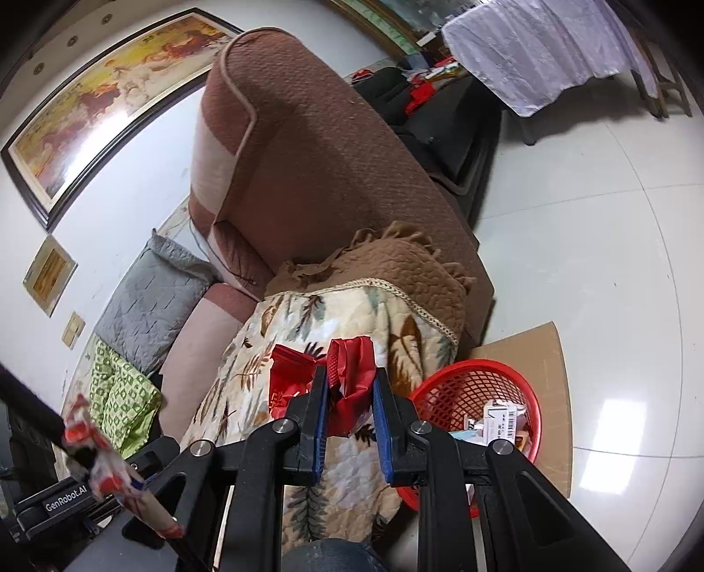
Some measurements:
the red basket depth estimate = 35.5 cm
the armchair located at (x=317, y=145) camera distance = 41.4 cm
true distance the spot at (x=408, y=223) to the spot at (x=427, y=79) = 190.3 cm
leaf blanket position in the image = (x=361, y=317)
